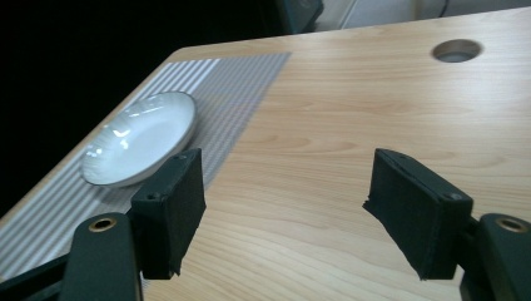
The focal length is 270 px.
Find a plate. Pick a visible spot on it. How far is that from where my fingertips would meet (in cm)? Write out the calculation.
Where the fingertips would meet: at (286, 166), depth ~ 11.2 cm
Plate: at (142, 139), depth ~ 42.1 cm
Ahead = object depth - fingertip depth = 42.1 - 11.2 = 30.9 cm
Right of the fingertips ~ -19.9 cm
Down from the fingertips ~ -2.3 cm
Straight-line distance = sqrt(ahead**2 + right**2 + down**2) = sqrt(30.9**2 + (-19.9)**2 + (-2.3)**2) = 36.8 cm
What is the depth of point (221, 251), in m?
0.249
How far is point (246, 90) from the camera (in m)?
0.418
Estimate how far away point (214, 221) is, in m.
0.274
